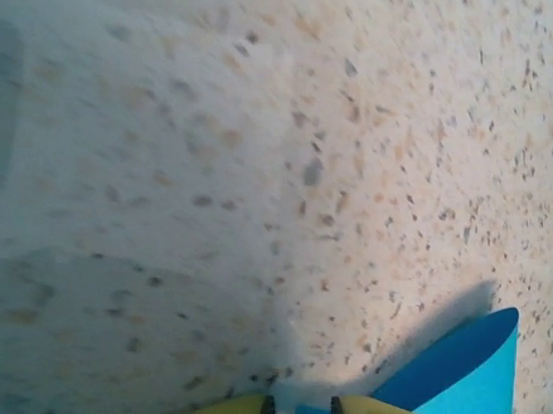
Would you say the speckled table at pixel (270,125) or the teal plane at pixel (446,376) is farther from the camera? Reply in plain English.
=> My answer is the teal plane.
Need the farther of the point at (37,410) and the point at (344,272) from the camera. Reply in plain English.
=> It would be the point at (344,272).
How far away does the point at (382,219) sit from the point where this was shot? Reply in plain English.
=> Looks like 10 cm.
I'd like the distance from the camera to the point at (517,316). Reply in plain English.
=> I'd estimate 13 cm.
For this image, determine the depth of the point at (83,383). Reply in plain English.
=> Around 7 cm.
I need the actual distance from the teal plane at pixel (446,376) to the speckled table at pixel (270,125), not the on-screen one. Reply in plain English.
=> Straight line: 8 cm.
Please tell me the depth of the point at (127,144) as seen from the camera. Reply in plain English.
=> The camera is 7 cm from the point at (127,144).
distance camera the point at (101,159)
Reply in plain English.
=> I'd estimate 7 cm.
